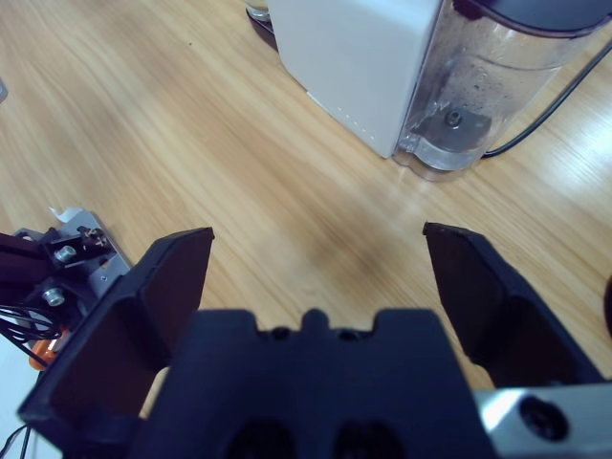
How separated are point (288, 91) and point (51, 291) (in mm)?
315

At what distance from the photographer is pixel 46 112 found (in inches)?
14.20

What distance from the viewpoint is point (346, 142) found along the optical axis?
30.8cm

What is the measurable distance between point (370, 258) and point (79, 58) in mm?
474

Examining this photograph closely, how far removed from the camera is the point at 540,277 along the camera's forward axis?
25.7 cm

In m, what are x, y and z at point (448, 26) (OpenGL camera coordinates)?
(0.072, 0.117, -0.151)

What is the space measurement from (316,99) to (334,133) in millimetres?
48

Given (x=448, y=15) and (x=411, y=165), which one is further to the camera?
(x=411, y=165)

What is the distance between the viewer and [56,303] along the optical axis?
0.842ft

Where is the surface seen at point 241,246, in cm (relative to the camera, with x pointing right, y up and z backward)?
(-7.4, -0.3, -29.1)

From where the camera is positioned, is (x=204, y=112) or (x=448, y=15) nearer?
(x=448, y=15)

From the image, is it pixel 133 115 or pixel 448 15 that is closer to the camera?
pixel 448 15

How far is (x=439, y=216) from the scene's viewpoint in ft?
0.916

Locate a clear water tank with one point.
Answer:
[483, 106]

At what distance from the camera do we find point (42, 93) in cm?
37.0

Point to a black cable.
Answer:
[556,106]

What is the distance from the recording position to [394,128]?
0.812ft

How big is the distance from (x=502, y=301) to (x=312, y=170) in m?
0.253

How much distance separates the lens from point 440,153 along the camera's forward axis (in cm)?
24.9
